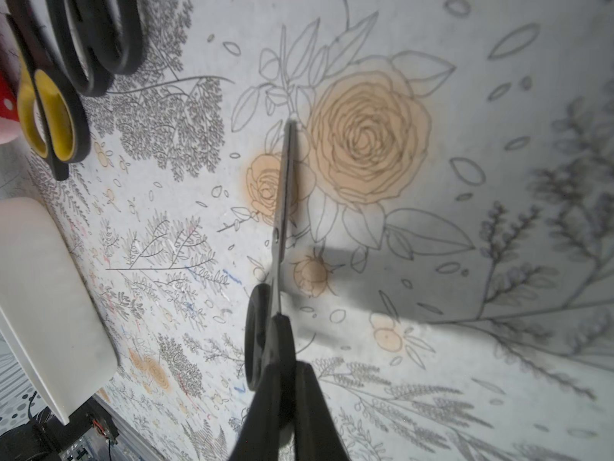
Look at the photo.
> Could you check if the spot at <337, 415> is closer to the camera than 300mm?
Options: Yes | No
Yes
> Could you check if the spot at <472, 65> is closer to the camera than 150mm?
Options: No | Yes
Yes
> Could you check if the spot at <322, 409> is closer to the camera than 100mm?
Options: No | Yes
Yes
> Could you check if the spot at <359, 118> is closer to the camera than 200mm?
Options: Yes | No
Yes
